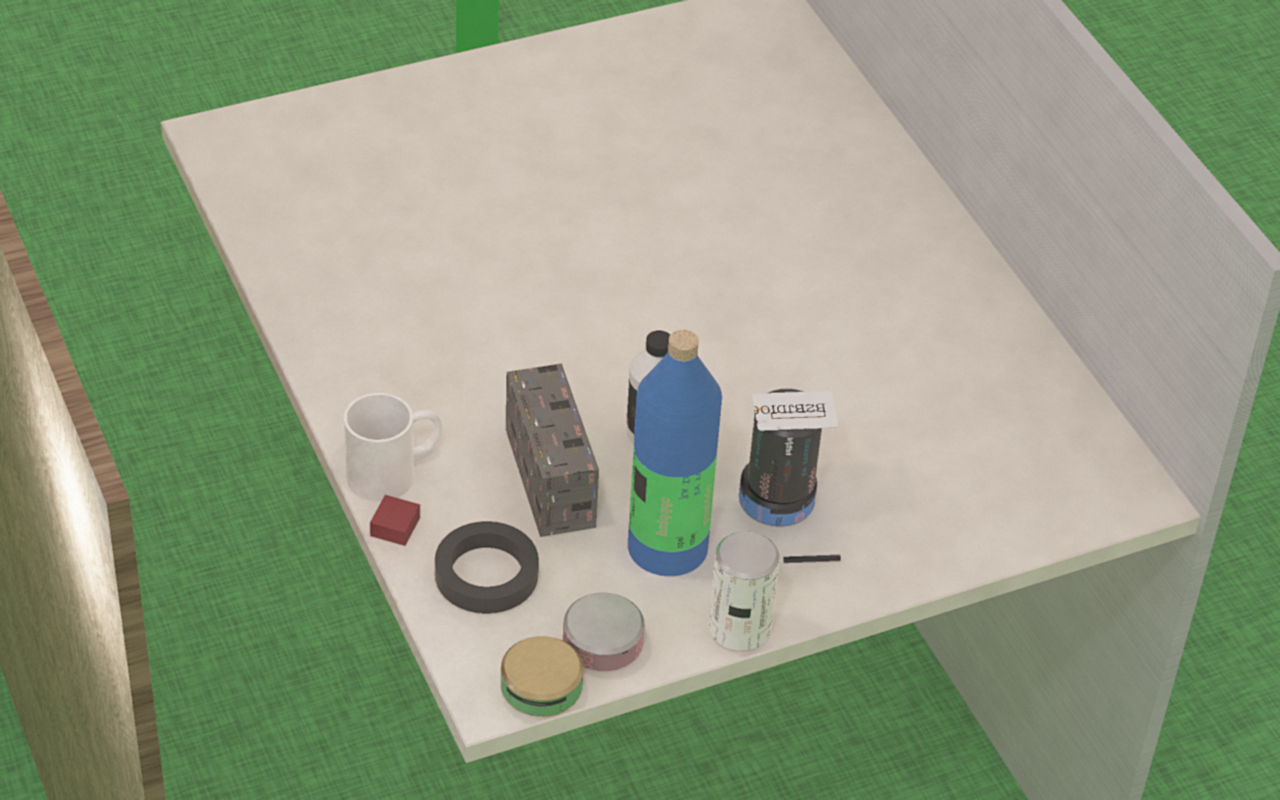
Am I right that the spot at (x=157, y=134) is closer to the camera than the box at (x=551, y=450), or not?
no
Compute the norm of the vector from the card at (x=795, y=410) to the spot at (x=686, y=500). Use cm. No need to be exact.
roughly 16 cm
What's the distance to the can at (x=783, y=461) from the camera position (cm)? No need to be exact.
I'd estimate 301 cm.
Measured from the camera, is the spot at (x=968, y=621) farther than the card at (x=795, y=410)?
yes
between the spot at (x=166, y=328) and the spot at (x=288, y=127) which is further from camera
That would be the spot at (x=166, y=328).
